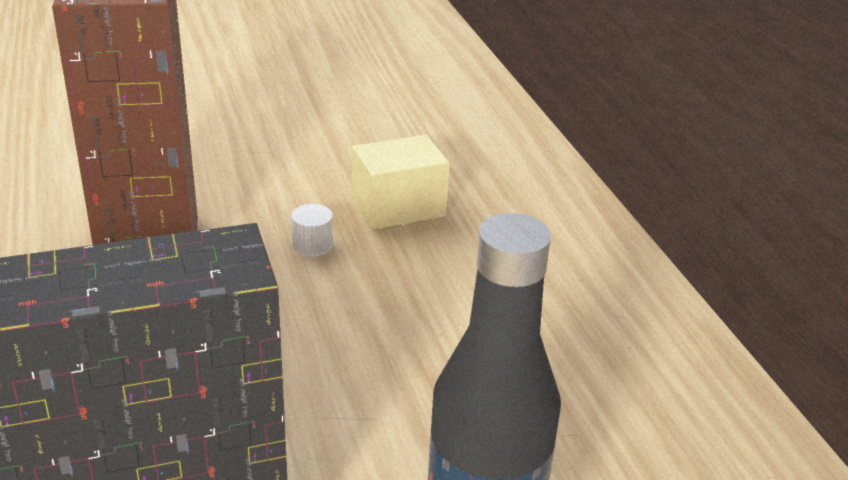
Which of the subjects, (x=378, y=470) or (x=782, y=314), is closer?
(x=378, y=470)

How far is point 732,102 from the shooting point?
255.8cm

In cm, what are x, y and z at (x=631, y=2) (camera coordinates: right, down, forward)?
(61.5, -70.4, 307.8)

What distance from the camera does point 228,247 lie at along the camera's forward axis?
48.7 centimetres

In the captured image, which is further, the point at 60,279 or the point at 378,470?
the point at 378,470

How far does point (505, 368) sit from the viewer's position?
452mm

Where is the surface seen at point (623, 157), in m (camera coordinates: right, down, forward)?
(0.444, -0.184, 2.310)

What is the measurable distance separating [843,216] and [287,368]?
5.703 ft

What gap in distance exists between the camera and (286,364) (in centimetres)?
70.4

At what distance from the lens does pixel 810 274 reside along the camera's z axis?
1.97m

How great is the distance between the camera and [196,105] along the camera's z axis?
1.01 metres

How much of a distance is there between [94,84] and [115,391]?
0.29 m

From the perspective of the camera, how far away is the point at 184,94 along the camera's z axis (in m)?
0.77

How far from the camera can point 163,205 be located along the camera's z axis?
2.470ft

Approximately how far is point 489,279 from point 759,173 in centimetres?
198.1

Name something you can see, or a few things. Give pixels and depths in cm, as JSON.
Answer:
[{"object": "cap", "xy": [312, 230], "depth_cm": 79.5}]

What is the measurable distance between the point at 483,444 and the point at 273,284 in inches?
4.65
